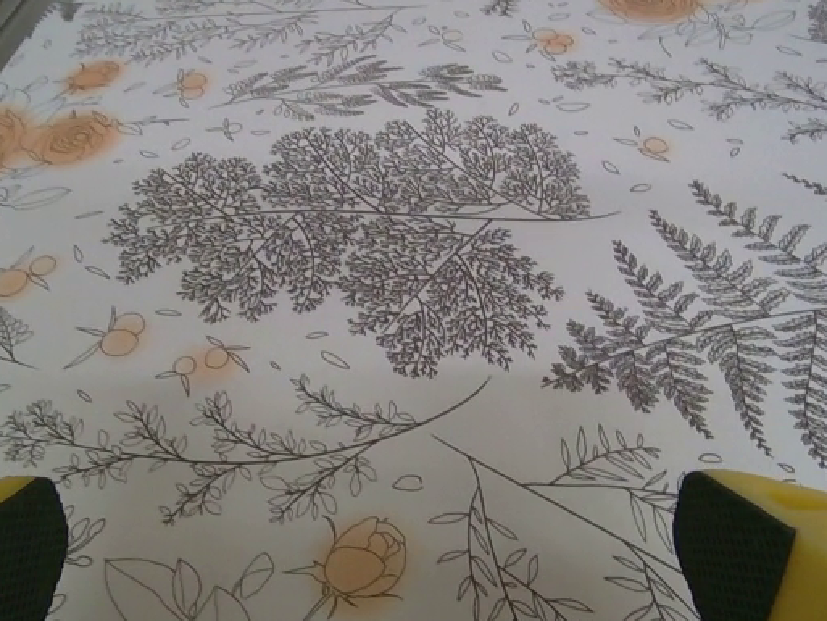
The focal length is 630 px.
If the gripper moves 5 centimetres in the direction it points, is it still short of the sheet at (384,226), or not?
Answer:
Yes
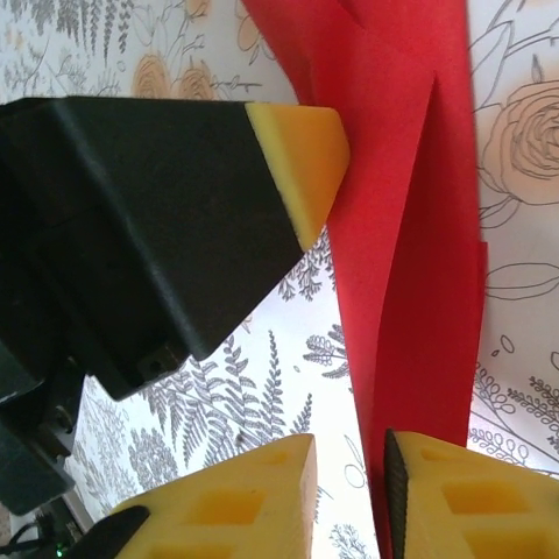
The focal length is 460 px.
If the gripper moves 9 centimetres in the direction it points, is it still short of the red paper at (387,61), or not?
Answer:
No
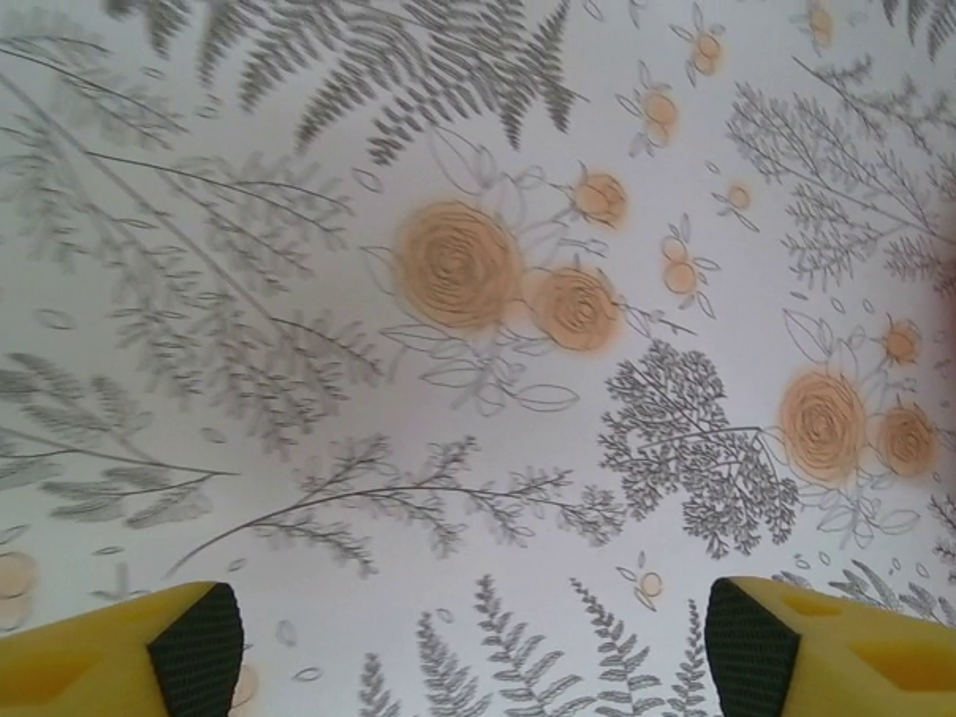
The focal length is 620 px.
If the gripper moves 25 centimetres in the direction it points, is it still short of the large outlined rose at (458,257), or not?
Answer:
No
